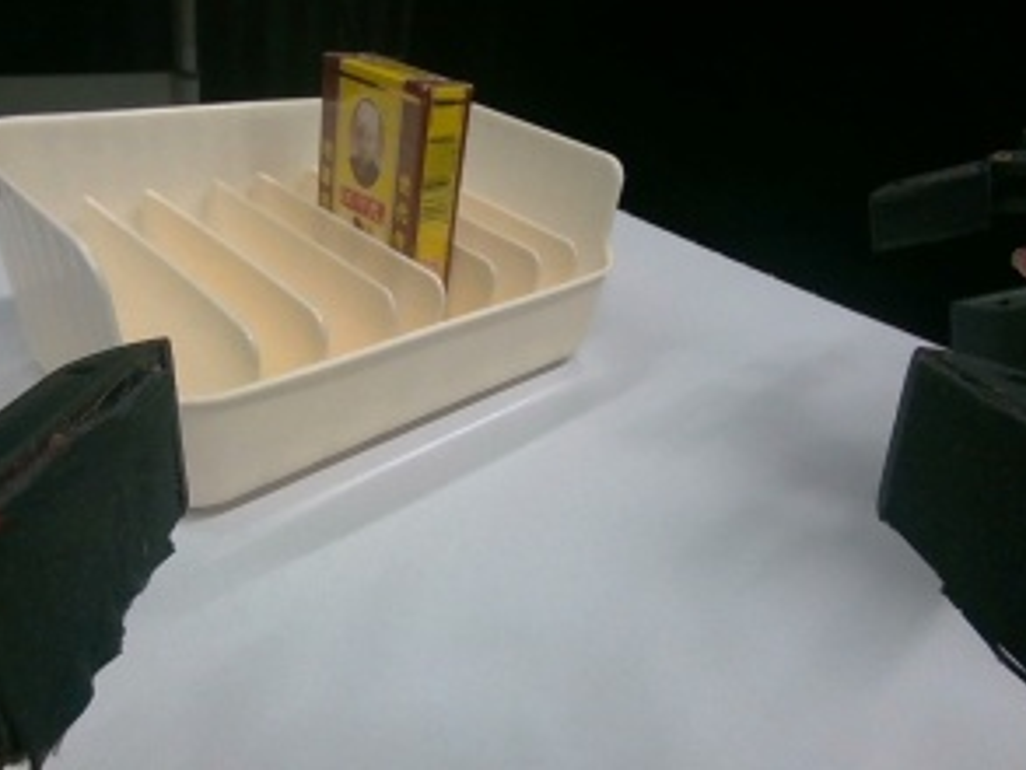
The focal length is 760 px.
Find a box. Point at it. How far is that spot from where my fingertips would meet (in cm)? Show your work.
Where the fingertips would meet: at (527, 401), depth: about 11.4 cm
Box: at (393, 148), depth: about 28.0 cm
Ahead = object depth - fingertip depth = 28.0 - 11.4 = 16.6 cm
Right of the fingertips: about -3.5 cm
Down from the fingertips: about -8.2 cm
Distance = sqrt(ahead^2 + right^2 + down^2) = sqrt(16.6^2 + (-3.5)^2 + (-8.2)^2) = 18.8 cm
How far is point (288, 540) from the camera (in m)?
0.24
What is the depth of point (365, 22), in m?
2.19
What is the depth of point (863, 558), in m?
0.27
